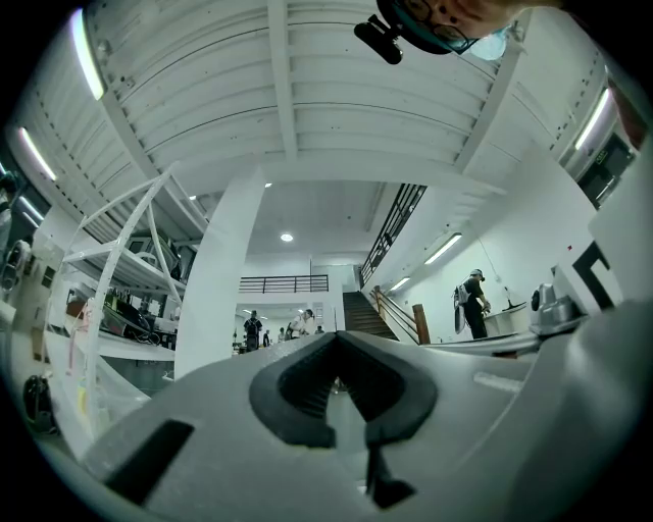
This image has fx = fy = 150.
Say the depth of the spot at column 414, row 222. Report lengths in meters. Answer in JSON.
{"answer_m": 2.756}
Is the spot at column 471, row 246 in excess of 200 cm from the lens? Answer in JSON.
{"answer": true}
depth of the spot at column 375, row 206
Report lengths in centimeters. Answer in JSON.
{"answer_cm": 569.0}
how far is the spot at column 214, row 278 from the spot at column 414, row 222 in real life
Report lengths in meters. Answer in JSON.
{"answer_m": 3.168}
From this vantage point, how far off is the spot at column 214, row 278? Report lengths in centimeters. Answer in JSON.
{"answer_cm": 79.8}
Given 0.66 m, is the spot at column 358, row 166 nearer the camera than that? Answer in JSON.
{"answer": false}
